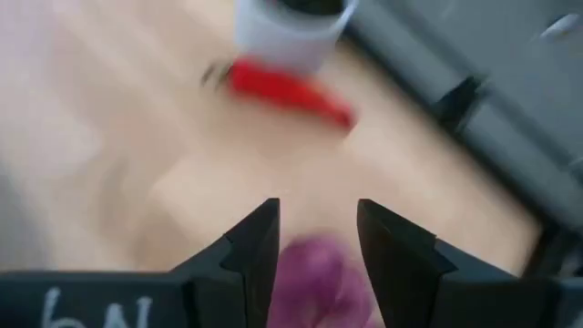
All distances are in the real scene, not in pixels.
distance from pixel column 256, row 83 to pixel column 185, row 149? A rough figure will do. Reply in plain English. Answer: My estimate is 9 cm.
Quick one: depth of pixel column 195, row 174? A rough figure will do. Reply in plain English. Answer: Approximately 25 cm.
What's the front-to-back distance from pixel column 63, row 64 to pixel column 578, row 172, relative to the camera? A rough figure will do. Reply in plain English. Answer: By about 12 cm.
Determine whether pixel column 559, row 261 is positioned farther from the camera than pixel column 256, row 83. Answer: Yes
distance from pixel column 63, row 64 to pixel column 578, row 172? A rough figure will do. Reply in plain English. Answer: ~59 cm
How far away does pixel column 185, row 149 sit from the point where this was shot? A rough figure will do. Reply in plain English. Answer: It's 26 cm away.
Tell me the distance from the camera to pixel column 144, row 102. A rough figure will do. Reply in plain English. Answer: Roughly 26 cm from the viewpoint.
